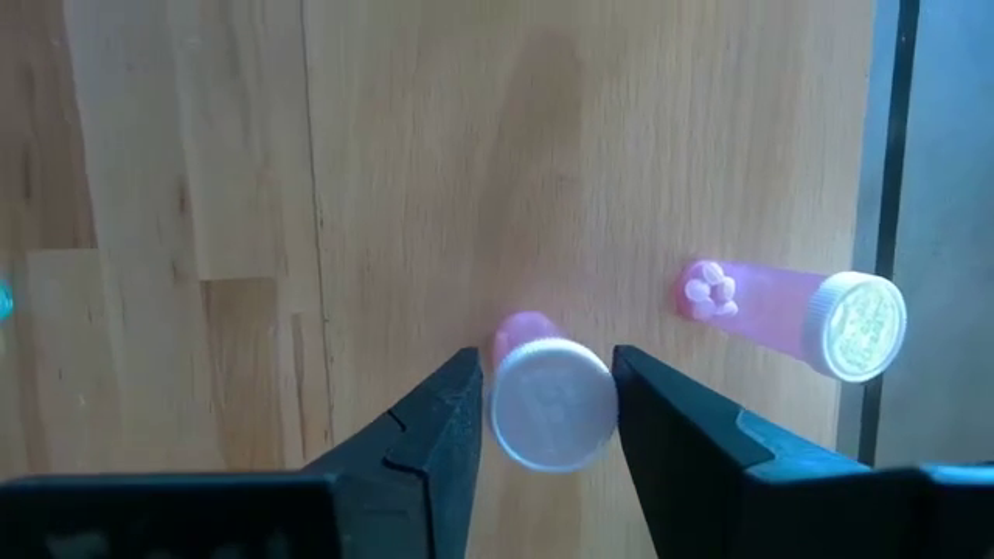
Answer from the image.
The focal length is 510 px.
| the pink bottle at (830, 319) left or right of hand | right |
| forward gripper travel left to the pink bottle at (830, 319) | 0.011 m |
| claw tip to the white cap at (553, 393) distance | 0.012 m |
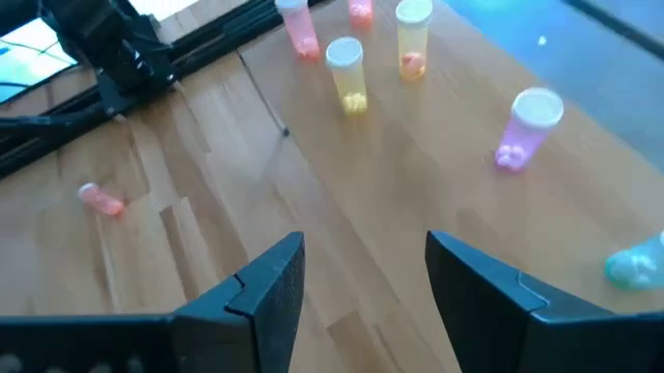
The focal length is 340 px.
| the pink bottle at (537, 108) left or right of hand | right |
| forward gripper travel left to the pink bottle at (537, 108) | 0.101 m |
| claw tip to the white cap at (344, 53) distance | 0.173 m |
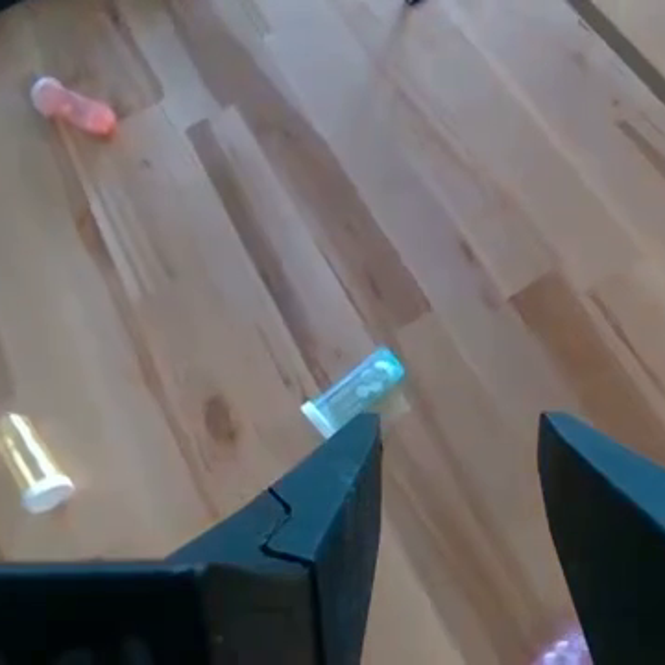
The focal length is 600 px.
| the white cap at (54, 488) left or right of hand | left |
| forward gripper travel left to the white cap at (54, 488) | 0.211 m |
